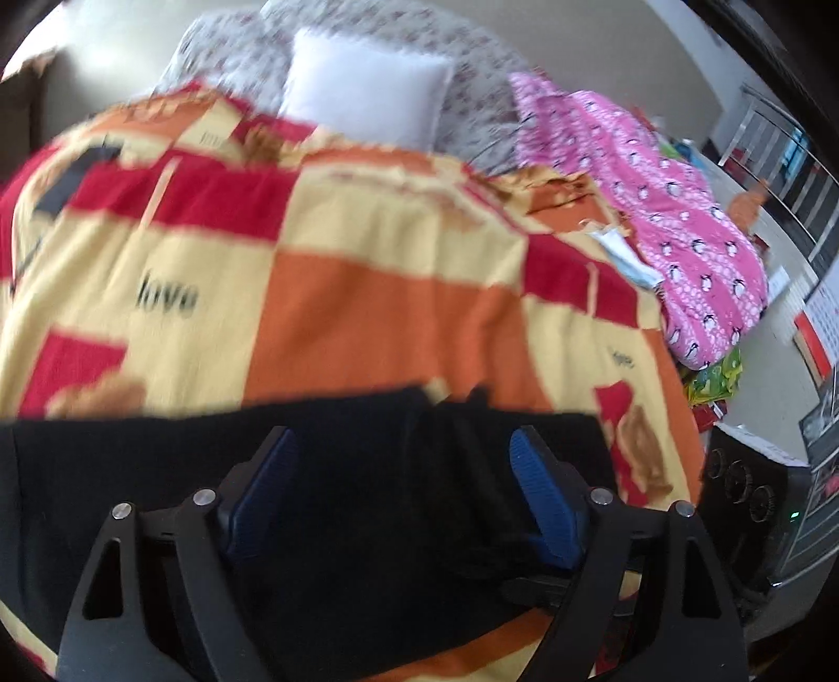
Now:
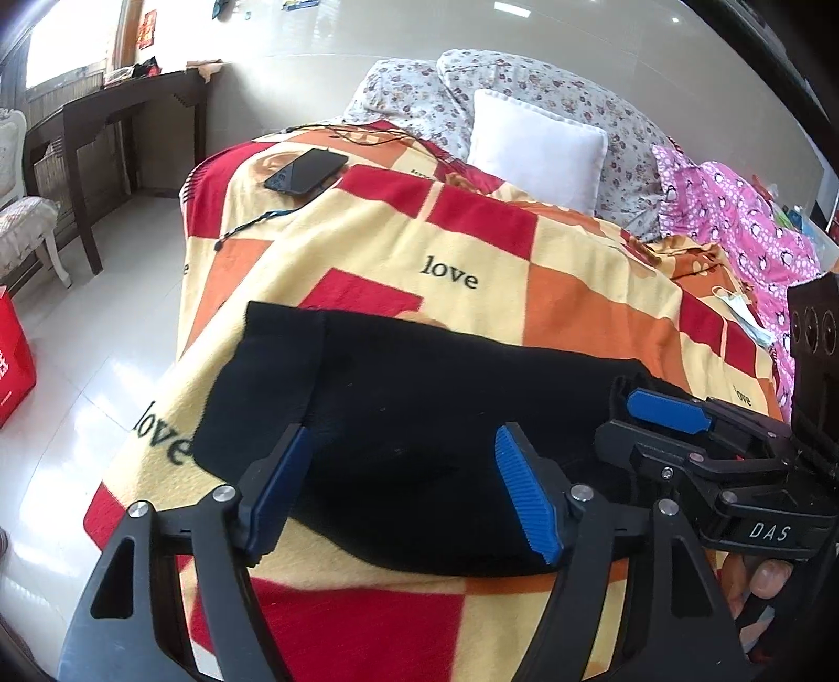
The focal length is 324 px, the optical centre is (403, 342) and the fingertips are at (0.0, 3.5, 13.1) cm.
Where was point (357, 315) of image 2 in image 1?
[38, 420]
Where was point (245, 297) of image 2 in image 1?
out of view
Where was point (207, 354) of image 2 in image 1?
out of view
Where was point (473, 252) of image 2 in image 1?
[197, 255]
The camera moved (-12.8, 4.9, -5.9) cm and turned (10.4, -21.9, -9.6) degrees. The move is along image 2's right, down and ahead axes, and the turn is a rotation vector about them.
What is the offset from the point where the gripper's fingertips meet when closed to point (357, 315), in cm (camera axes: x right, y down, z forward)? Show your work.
Same point in image 1: (38, 420)
Lens distortion: too large to triangulate
Estimated depth ≈ 19.8 cm
Right of the camera = (x - centre x) × depth / focal length = (357 - 403) × 19.8 / 324 = -2.8 cm
Down from the camera = (y - centre y) × depth / focal length = (315 - 342) × 19.8 / 324 = -1.7 cm
From the fingertips = (right, down, depth) - fingertips = (-2.8, -1.7, 19.8) - (0.0, 3.5, 13.1) = (-2.8, -5.2, 6.7) cm
Between the fingers? no
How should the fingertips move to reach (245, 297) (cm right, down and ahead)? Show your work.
Same point in image 1: out of view, so can't triangulate
Estimated depth ≈ 22.5 cm
Right of the camera ≈ -12.1 cm
Down from the camera ≈ -3.5 cm
From the fingertips = (right, down, depth) - fingertips = (-12.1, -3.5, 22.5) - (0.0, 3.5, 13.1) = (-12.1, -7.0, 9.4) cm
Between the fingers? no
